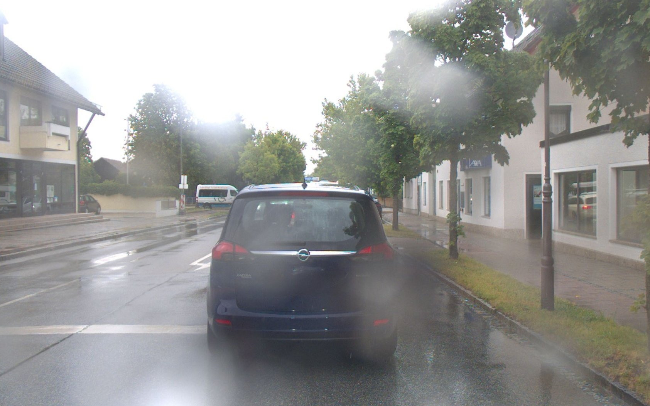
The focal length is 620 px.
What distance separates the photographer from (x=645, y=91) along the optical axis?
549 centimetres

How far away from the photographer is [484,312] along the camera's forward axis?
8.52 m

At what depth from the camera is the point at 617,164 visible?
1356cm

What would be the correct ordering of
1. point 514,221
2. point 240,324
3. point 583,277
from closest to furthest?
point 240,324 → point 583,277 → point 514,221

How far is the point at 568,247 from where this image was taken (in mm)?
16557

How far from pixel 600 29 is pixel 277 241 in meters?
3.14

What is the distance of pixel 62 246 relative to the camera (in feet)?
64.1

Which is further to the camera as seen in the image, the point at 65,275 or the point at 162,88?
the point at 162,88

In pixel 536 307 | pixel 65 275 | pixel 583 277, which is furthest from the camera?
pixel 65 275

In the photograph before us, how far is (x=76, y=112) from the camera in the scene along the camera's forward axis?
36.1 meters

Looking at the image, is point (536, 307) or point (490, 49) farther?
point (490, 49)

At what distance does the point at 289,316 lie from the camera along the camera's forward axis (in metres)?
5.23

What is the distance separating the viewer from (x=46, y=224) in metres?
29.1

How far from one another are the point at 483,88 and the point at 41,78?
86.6 feet

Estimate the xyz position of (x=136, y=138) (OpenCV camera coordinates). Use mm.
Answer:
(-15960, -5176, 52940)

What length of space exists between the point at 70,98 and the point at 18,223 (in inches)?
348

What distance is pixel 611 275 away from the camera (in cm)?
1168

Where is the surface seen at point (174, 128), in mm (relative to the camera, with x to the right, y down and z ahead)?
(-12957, -6059, 53682)

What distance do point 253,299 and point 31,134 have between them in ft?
91.8

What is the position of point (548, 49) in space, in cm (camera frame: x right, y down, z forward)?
(209, -137, 578)

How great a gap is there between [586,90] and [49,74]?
36144 millimetres

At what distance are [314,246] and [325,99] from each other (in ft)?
171
